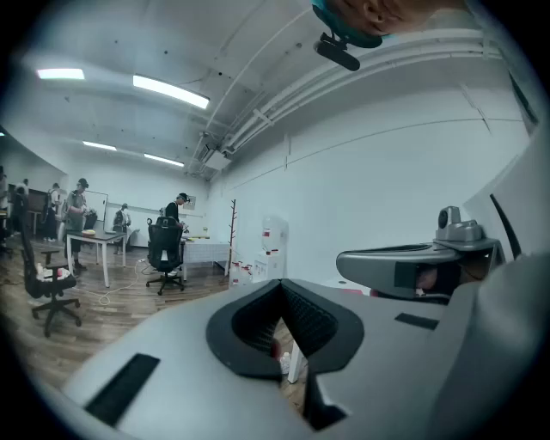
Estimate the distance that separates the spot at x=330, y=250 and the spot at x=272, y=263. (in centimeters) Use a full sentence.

A straight line from the spot at x=330, y=250 to the spot at x=272, y=263 would be 69.0 cm long.

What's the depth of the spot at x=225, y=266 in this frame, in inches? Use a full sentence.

From the viewpoint of this photo, the spot at x=225, y=266 is 103.0 in away.

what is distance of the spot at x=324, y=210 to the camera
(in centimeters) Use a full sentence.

In camera coordinates, the spot at x=324, y=210 has a depth of 137.0 cm.

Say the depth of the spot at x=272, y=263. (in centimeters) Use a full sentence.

From the viewpoint of this photo, the spot at x=272, y=263 is 151.9 cm away.

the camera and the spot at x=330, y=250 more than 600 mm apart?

Yes.

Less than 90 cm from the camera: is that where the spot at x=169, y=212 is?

No.

